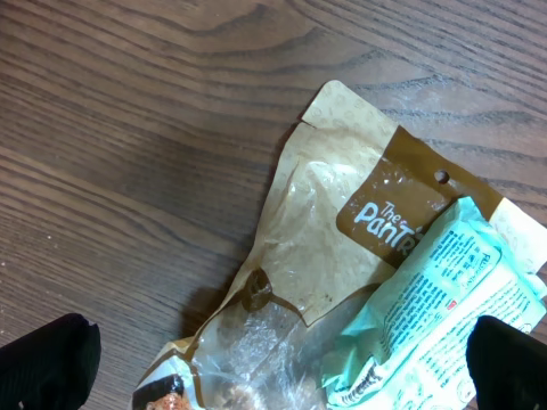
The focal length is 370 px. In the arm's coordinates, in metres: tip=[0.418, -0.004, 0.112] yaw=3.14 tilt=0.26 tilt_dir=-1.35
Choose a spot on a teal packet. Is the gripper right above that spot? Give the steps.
Teal packet: at (394, 365)
Spot straight below the gripper: (279, 237)
Gap right in the image ≈ 0.055 m
Gap up in the image ≈ -0.055 m
Image right, in the arm's axes = (cos(yaw), sin(yaw)) = (cos(3.14), sin(3.14)) = (-1.000, 0.002)
Image up, in the arm's axes = (-sin(yaw), cos(yaw)) = (-0.002, -1.000)
Move = gap right × image right + gap up × image up = 0.055 × (-1.000, 0.002) + (-0.055) × (-0.002, -1.000) = (-0.055, 0.055) m
Goal = tip + move = (0.418, -0.004) + (-0.055, 0.055) = (0.363, 0.051) m
Length of the move = √((-0.055)² + 0.055²) = 0.078 m
Lined up (within 0.02 m)? 0.078 ≥ 0.02, so no
